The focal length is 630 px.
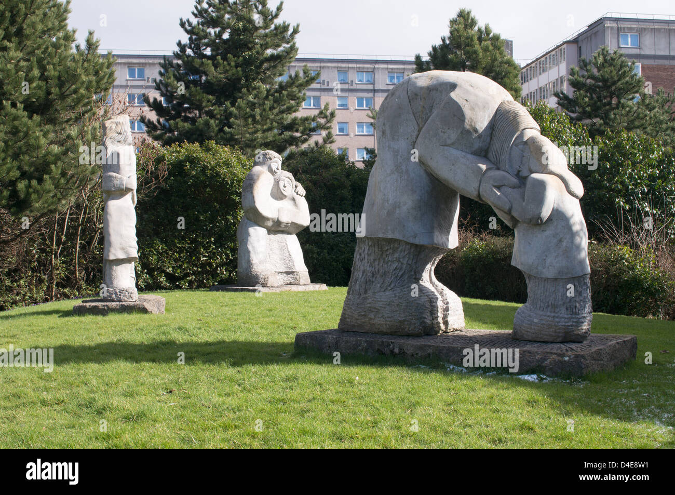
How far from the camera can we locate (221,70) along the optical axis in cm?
2281

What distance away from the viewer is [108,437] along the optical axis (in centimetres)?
395

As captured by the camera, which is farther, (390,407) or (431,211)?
(431,211)

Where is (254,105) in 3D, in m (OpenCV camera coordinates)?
(-2.98, -5.08, 22.61)

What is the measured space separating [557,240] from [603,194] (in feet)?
37.3

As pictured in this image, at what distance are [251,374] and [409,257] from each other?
74.5 inches

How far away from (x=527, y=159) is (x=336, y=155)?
15.7 m

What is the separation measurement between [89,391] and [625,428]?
393cm

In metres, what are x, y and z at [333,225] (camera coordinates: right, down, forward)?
(-0.13, -0.64, 18.67)

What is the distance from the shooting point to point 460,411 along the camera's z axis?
4324 mm

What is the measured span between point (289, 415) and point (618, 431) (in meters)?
2.10

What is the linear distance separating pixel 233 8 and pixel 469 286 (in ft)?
49.0

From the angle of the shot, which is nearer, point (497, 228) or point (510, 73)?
point (497, 228)

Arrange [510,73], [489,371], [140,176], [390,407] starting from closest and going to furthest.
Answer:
[390,407] → [489,371] → [140,176] → [510,73]

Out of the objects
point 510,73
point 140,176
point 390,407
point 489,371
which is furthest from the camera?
point 510,73

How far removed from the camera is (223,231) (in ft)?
52.7

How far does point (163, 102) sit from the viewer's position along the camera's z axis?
1004 inches

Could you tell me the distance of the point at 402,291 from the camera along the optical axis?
6105mm

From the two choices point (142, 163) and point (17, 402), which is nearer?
point (17, 402)

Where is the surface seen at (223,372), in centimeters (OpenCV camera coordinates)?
(-100, 108, 549)

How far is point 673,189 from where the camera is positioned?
15.4 m

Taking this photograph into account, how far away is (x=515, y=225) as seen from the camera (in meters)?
5.61

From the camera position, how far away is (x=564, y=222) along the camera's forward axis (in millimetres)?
5375
